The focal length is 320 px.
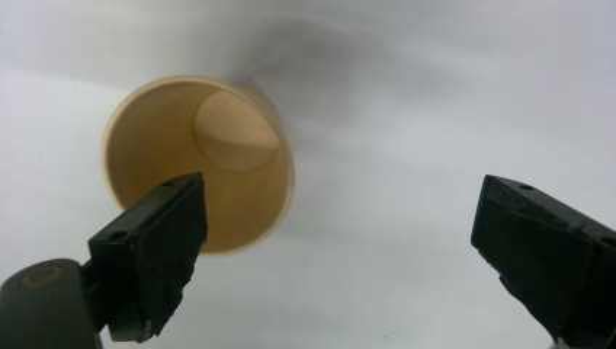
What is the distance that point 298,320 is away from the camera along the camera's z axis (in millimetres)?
252

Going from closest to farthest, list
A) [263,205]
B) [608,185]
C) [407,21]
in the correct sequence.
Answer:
[263,205], [407,21], [608,185]

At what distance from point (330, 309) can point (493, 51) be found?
20.9 centimetres

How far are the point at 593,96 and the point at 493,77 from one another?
6.4 cm

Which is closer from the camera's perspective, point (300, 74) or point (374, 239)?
point (300, 74)

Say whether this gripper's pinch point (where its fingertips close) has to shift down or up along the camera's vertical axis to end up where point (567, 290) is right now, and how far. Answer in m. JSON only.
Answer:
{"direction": "down", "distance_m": 0.017}

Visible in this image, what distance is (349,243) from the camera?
0.741 feet

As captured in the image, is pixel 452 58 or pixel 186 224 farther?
pixel 452 58

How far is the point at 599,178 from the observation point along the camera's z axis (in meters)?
0.209

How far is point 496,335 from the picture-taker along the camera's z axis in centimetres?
25.8

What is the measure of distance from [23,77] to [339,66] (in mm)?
185

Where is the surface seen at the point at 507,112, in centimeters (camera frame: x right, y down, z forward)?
(12.3, -3.8, 19.3)

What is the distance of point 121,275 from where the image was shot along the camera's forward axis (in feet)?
0.205

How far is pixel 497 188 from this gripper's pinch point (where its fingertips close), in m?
0.051

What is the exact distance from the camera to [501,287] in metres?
0.241

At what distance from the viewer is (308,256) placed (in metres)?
0.230

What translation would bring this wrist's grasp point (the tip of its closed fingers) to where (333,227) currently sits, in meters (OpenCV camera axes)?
(0.009, 0.031, 0.109)

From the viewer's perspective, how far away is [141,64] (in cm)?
18.2

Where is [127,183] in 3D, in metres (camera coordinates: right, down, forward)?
(-0.074, 0.004, 0.130)

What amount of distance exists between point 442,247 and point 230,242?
161 millimetres

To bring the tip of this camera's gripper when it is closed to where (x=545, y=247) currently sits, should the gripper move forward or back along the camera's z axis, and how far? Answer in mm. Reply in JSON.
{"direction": "back", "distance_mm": 44}

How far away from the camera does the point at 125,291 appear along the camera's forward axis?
6.4cm

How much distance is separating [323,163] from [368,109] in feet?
0.143

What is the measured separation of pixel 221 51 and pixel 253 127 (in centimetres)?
4.6

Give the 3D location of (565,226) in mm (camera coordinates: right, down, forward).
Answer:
(53, 11, 64)

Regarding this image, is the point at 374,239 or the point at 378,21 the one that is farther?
the point at 374,239

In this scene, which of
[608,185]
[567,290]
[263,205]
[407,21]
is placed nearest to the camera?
[567,290]
